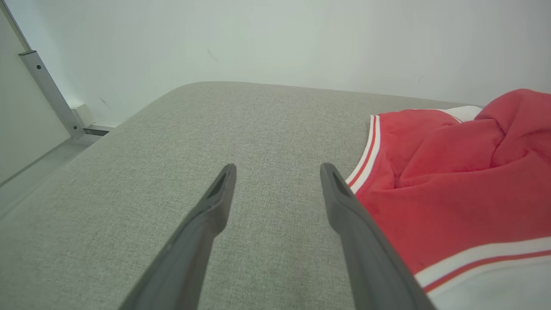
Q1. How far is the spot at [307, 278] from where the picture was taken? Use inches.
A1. 6.2in

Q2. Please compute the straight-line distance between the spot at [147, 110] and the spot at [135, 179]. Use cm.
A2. 19.5cm

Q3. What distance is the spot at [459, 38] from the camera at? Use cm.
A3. 47.7cm

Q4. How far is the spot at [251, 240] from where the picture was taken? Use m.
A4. 0.177m

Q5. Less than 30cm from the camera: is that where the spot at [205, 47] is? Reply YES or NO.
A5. NO

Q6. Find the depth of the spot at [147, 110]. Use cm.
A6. 36.7cm

